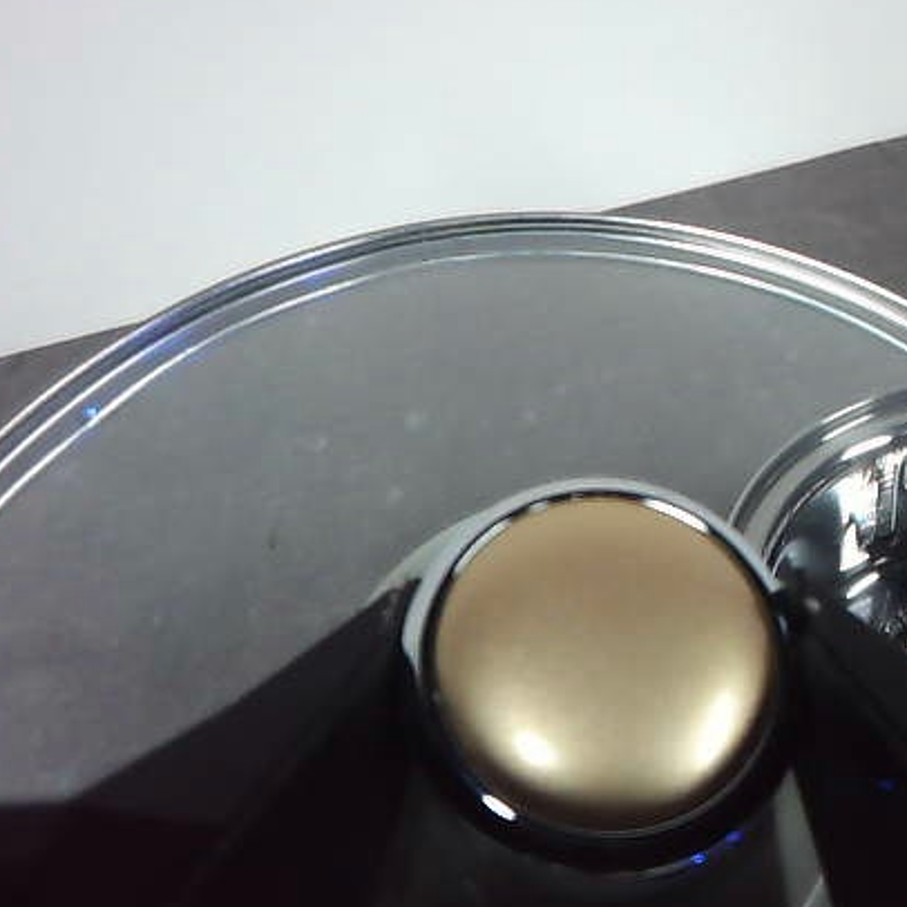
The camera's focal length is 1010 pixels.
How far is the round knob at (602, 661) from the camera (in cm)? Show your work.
True size ≈ 3.6 cm
Endpoints: (427, 661), (776, 661)
Size in the image = 776 − 427 = 349 px
Depth = focal length × true size ÷ size in the image = 1010 × 3.6 ÷ 349 = 10.4 cm
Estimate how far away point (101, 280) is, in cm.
81.1
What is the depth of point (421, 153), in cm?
80.3
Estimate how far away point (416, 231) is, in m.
0.186
